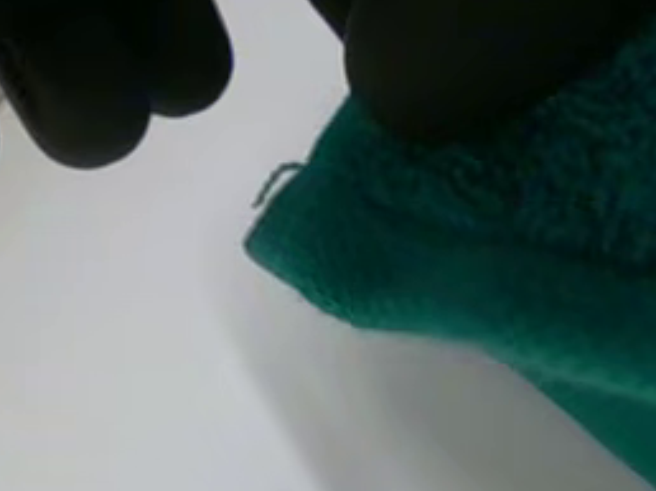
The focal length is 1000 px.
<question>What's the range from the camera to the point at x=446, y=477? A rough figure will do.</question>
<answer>Approximately 8 inches</answer>
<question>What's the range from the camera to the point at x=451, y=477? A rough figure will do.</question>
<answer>Approximately 8 inches</answer>
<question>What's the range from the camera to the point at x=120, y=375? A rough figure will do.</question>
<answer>Approximately 12 inches</answer>
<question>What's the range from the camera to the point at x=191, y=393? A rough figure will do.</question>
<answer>Approximately 11 inches</answer>
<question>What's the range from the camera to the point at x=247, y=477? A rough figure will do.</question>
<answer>Approximately 10 inches</answer>
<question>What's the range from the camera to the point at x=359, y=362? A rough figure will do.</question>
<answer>Approximately 9 inches</answer>
